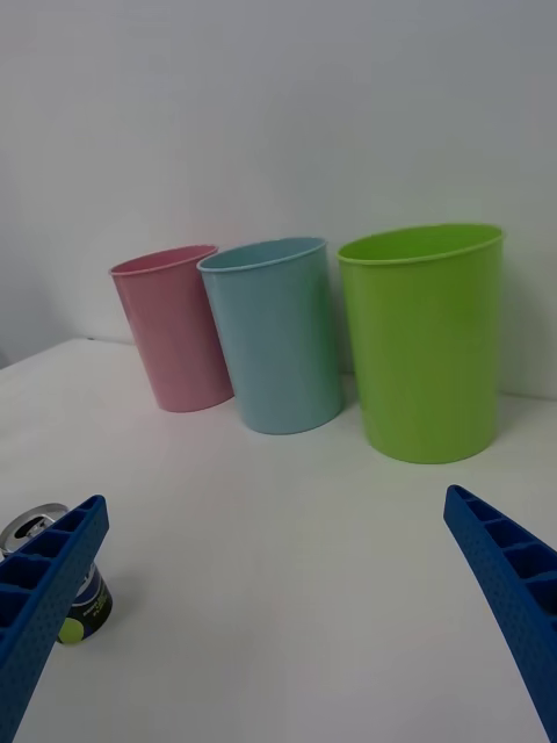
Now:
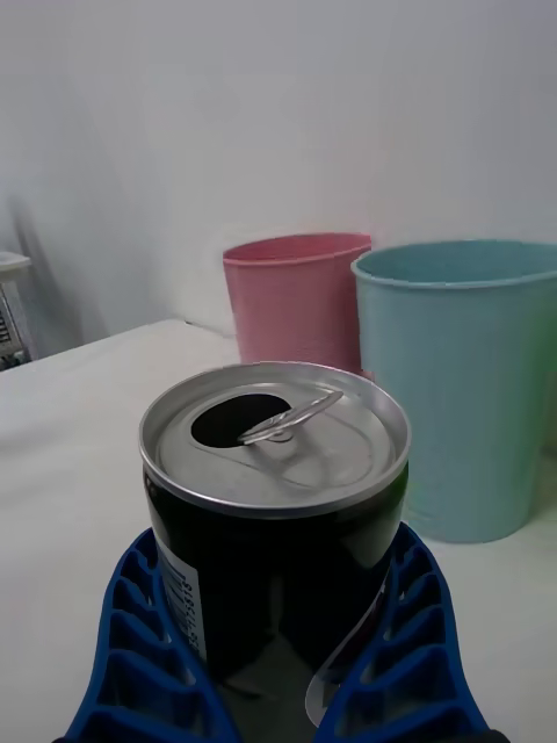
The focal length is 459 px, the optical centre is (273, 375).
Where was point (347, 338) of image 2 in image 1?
[209, 317]
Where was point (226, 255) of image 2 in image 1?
[113, 270]
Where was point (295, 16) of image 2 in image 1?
[138, 93]
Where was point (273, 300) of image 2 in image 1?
[151, 296]
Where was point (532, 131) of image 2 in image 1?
[300, 168]
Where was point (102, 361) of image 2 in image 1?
[17, 380]
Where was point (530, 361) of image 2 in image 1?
[309, 307]
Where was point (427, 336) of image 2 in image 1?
[244, 299]
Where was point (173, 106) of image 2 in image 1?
[49, 157]
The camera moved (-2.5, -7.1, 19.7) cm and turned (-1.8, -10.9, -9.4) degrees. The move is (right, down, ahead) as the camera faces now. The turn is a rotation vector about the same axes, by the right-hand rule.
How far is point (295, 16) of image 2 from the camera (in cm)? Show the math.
In image 1: (138, 93)
Lens distortion: too large to triangulate
Depth by eye: about 53.0 cm
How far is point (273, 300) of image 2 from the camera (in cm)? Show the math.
In image 1: (151, 296)
Lens distortion: small
Corrected for the turn = (151, 296) rotated by (1.8, 10.9, 9.4) degrees = (255, 272)
Parallax in y = 272 - 300 = -28 px
Pixels from centre = 272 - 375 = -103 px
Depth = (focal length * move down - pixels from centre * move ahead) / parallax = (459 * (-7.1) - (-103) * 19.7) / (-28) = (-3258.9 - (-2029.1)) / (-28) = -1229.8 / (-28) = 43.9 cm
